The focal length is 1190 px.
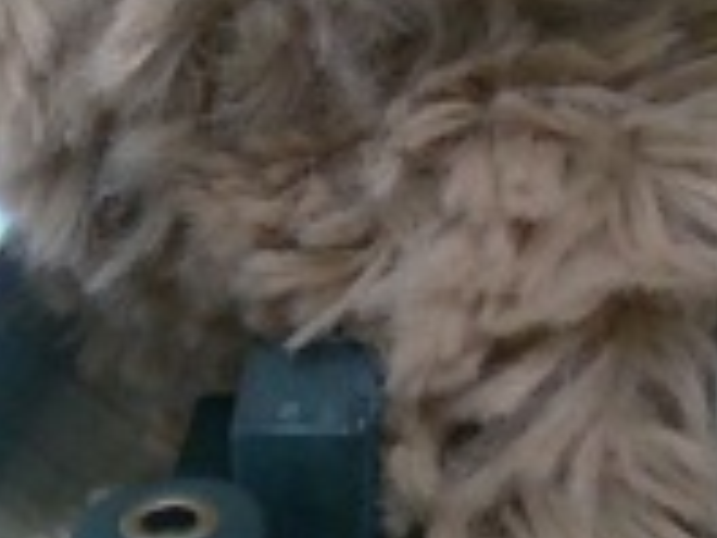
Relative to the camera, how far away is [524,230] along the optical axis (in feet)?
0.260

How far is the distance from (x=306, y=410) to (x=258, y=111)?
0.85 inches

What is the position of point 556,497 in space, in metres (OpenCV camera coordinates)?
(0.013, 0.015, 0.075)

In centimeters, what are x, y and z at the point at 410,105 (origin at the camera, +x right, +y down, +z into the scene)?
(0.4, -1.1, 8.1)

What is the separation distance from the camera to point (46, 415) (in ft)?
0.435

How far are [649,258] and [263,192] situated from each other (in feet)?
0.088

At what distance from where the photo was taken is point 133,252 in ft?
0.287

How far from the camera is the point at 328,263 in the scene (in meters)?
0.081

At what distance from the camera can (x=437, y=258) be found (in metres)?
0.078

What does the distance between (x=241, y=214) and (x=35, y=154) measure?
0.053 ft

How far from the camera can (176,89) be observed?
3.24 inches

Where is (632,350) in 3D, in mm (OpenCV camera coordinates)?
(18, 5, 77)

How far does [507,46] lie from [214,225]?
2.4 centimetres

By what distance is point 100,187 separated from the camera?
0.086 m

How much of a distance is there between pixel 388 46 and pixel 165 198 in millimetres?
19

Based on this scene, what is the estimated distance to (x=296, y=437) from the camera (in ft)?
0.240

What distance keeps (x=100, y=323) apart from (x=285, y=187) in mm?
21

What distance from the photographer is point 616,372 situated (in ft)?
0.252
